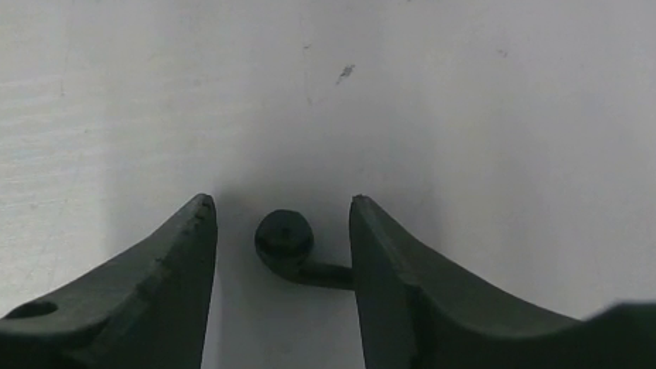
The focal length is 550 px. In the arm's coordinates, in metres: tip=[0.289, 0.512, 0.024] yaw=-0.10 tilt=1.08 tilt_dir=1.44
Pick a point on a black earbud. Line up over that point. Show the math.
Black earbud: at (284, 241)
Spot straight below the gripper: (283, 207)
Offset right in the image ≈ 0.000 m
Offset up in the image ≈ -0.009 m
Image right, in the arm's axes = (cos(yaw), sin(yaw)) = (cos(-0.10), sin(-0.10)) = (0.995, -0.100)
Image up, in the arm's axes = (-sin(yaw), cos(yaw)) = (0.100, 0.995)
Move = offset right × image right + offset up × image up = 0.000 × (0.995, -0.100) + (-0.009) × (0.100, 0.995) = (-0.001, -0.009) m
Target = tip + move = (0.289, 0.512) + (-0.001, -0.009) = (0.288, 0.503) m
Distance to move = √((-0.001)² + (-0.009)²) = 0.009 m
Lined up before the move (within 0.02 m)? 0.009 < 0.02, so yes
